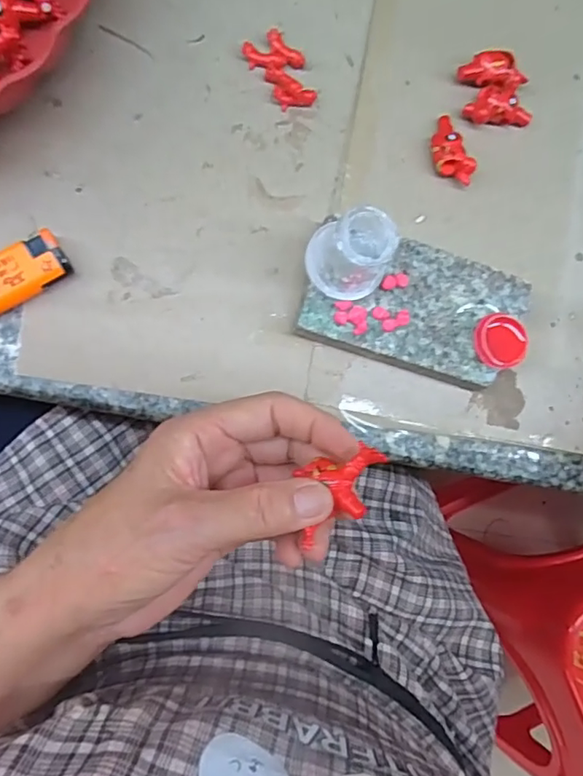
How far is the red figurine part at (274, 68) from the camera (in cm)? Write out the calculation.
Edge pixels: (248, 41), (301, 107)
True span ≈ 4.4 cm
Apparent span = √((301 - 248)² + (107 - 41)²) = 85 px
Focal length ≈ 540 px
Depth = focal length × true span / apparent span = 540 × 4.4 / 85 = 28.0 cm
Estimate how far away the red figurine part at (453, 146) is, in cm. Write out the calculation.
Edge pixels: (436, 123), (470, 182)
True span ≈ 3.6 cm
Apparent span = √((470 - 436)² + (182 - 123)²) = 68 px
Depth = focal length × true span / apparent span = 540 × 3.6 / 68 = 28.6 cm
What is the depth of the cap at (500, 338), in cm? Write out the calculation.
Edge pixels: (499, 312), (499, 370)
True span ≈ 2.9 cm
Apparent span = 370 - 312 = 58 px
Depth = focal length × true span / apparent span = 540 × 2.9 / 58 = 27.0 cm
